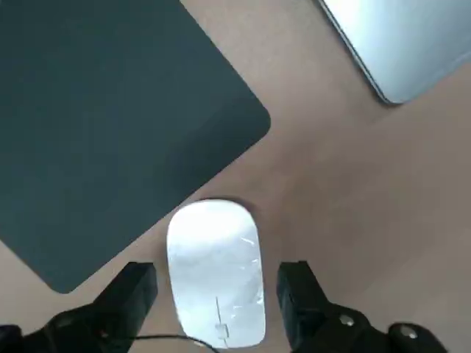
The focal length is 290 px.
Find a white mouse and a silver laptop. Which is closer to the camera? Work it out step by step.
White mouse: pixel (213, 248), depth ≈ 17.5 cm
Silver laptop: pixel (406, 43), depth ≈ 14.3 cm
Comparison: 14.3 < 17.5
Closer to the camera: silver laptop
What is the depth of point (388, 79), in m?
0.147
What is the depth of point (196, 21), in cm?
15.7
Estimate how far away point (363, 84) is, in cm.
15.7
